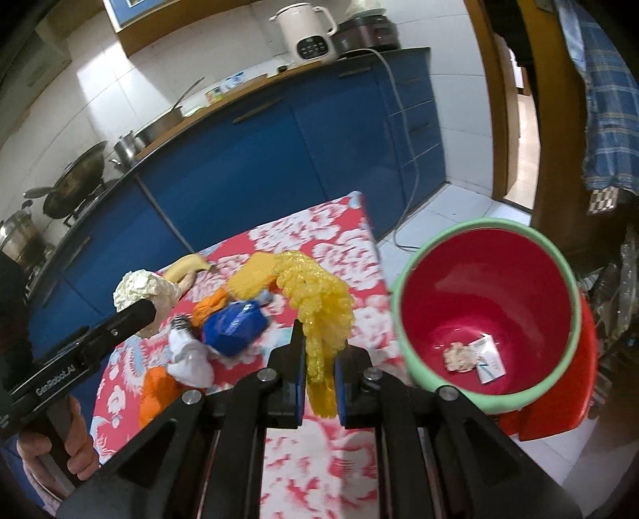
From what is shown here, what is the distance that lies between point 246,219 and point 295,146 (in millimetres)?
265

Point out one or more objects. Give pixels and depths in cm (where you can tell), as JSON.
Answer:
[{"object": "paper ball", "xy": [139, 288], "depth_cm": 14.3}, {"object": "blue wrapper", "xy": [236, 325], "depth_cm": 25.7}, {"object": "yellow foam fruit net", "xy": [315, 295]}]

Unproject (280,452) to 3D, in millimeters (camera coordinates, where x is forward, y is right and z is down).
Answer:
(171, -33, 168)

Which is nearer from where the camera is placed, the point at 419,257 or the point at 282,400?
the point at 282,400

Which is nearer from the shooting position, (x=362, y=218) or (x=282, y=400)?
(x=282, y=400)

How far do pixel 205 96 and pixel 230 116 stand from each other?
49.6 centimetres

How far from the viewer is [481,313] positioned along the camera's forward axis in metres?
0.38

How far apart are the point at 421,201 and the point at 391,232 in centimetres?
25.1

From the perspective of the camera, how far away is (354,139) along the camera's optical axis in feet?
2.53

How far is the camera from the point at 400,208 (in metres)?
1.07

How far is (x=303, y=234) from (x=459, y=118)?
3.489ft

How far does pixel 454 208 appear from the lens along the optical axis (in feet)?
3.49

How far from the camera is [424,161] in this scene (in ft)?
3.34

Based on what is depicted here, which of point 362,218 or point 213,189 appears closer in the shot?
point 362,218

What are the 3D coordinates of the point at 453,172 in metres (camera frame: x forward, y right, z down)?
(1.122, 0.741, -0.505)

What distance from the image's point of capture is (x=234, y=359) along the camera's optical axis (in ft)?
0.86

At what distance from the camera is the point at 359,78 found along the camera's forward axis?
659 mm

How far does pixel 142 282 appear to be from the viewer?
0.479ft
